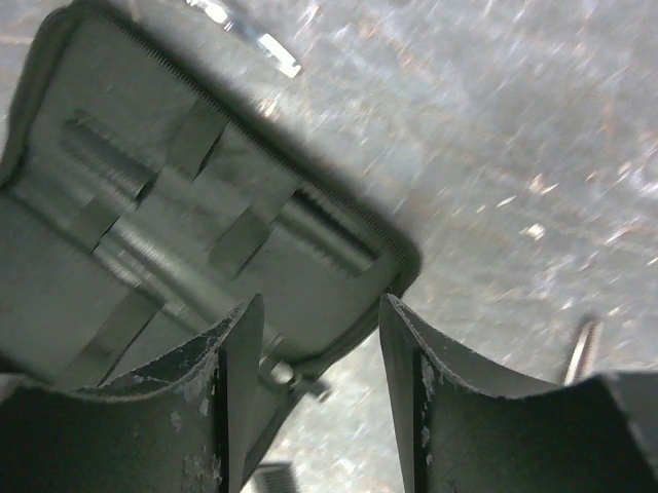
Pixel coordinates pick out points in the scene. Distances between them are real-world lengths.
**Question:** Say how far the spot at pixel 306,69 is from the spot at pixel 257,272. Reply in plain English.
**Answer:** The spot at pixel 257,272 lies at a distance from the spot at pixel 306,69 of about 11.1 centimeters.

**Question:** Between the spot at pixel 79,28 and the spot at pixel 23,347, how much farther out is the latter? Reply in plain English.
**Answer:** The distance from the camera to the spot at pixel 23,347 exceeds that to the spot at pixel 79,28 by 5.5 centimeters.

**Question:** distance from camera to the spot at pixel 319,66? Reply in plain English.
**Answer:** In this image, the depth of the spot at pixel 319,66 is roughly 20.4 centimeters.

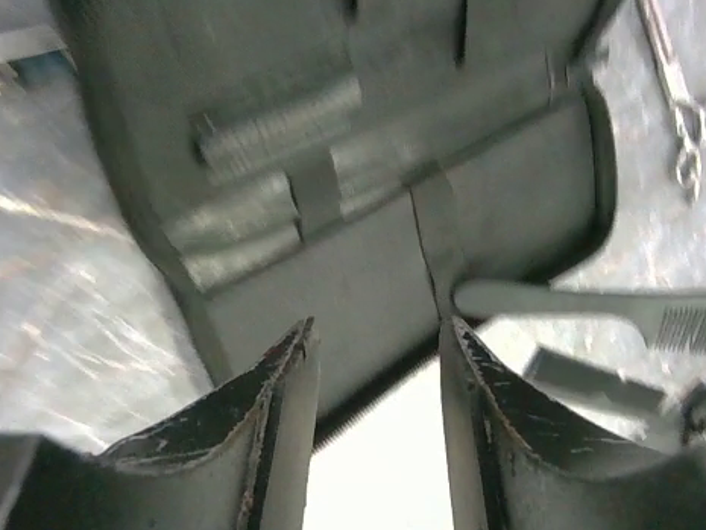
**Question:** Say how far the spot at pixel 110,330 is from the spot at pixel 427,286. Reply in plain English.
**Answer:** The spot at pixel 427,286 lies at a distance from the spot at pixel 110,330 of about 12.9 centimeters.

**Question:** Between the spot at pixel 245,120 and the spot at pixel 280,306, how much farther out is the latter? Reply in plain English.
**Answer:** The distance from the camera to the spot at pixel 280,306 exceeds that to the spot at pixel 245,120 by 4.6 centimeters.

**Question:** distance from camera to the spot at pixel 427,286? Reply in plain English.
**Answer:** In this image, the depth of the spot at pixel 427,286 is roughly 26.1 centimeters.

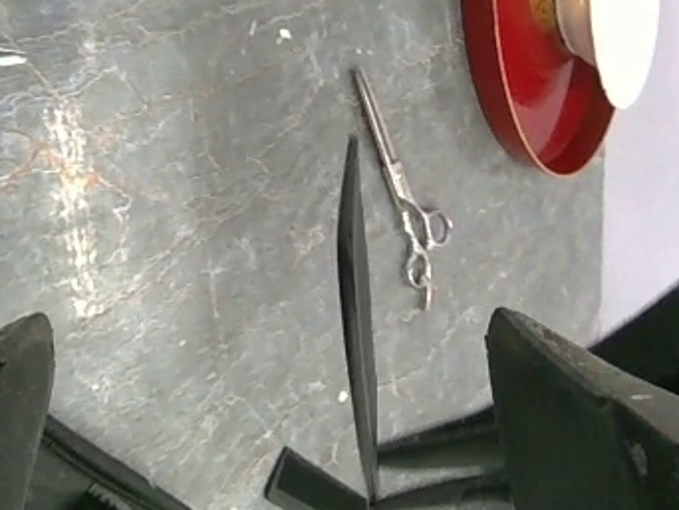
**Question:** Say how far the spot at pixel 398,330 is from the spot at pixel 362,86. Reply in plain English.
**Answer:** The spot at pixel 362,86 lies at a distance from the spot at pixel 398,330 of about 15.6 centimeters.

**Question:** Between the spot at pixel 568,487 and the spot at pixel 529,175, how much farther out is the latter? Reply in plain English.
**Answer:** The distance from the camera to the spot at pixel 529,175 exceeds that to the spot at pixel 568,487 by 53.1 centimeters.

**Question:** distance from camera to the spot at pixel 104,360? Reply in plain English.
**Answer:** In this image, the depth of the spot at pixel 104,360 is roughly 30.4 centimeters.

